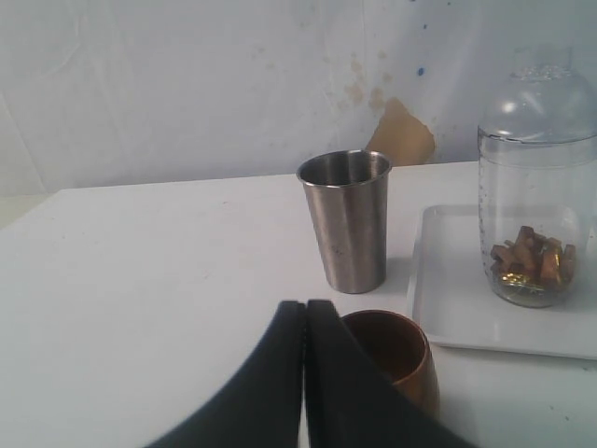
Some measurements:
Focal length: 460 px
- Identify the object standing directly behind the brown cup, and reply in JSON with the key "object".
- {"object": "metal tumbler"}
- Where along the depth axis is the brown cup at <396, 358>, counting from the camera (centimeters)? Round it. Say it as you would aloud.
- Twenty-nine centimetres.
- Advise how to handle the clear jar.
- Grip gently and keep it upright.
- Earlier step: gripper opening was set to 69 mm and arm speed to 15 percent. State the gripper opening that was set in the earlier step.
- 69 mm
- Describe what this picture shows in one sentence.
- A dark gripper reaches over a white table holding a brown cup, a shiny metal tumbler, and a white tray with a clear jar that has brown pieces in it.
